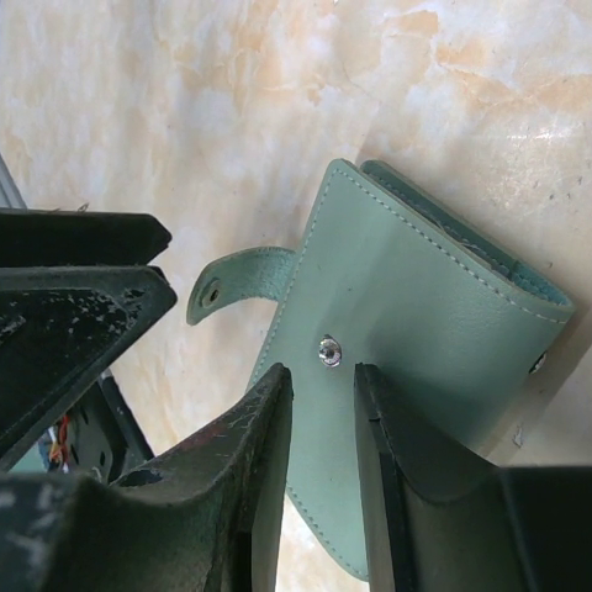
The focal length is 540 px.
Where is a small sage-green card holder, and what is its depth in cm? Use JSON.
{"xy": [428, 305], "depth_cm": 13.1}
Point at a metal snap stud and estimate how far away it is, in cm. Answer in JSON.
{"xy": [329, 352], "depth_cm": 15.9}
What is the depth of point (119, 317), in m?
0.139
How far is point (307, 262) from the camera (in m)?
0.160
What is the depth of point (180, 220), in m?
0.251
